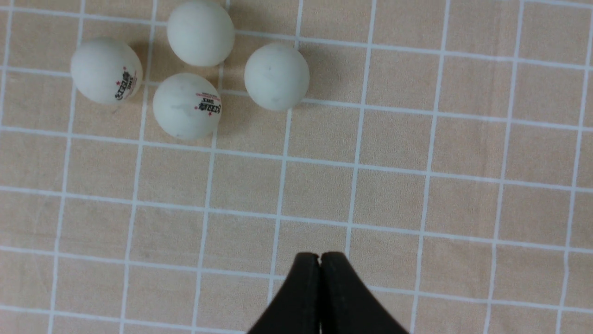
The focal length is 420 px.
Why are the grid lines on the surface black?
The grid lines are actually white, not black.
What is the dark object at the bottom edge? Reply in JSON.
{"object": "gripper"}
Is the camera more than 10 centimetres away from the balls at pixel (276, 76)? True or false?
True.
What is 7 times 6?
7 times 6 is 42.
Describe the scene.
Four white balls, two showing dark printing, sit close together on a beige surface marked with a grid of white lines. The dark tips of a gripper reach in from the bottom edge. The rest of the surface is mostly empty.
